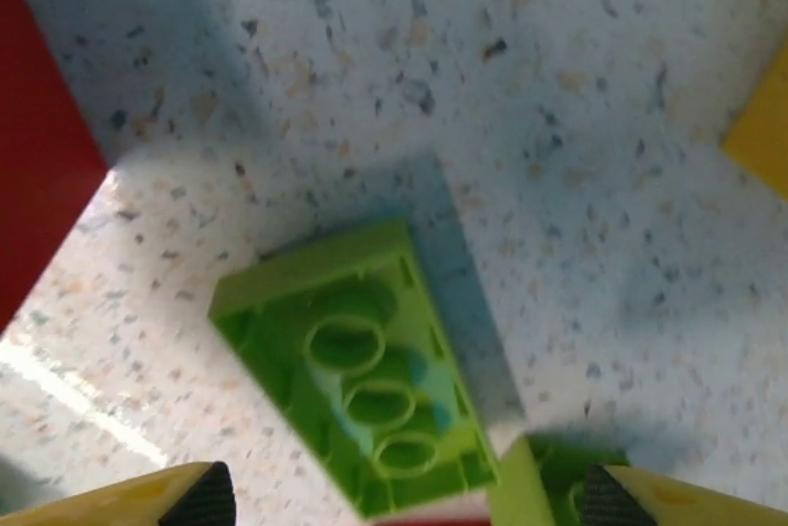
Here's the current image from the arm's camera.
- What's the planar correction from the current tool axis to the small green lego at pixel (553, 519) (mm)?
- You'd move 30 mm right and 23 mm down.
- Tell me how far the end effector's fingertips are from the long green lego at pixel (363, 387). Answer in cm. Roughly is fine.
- About 2 cm.
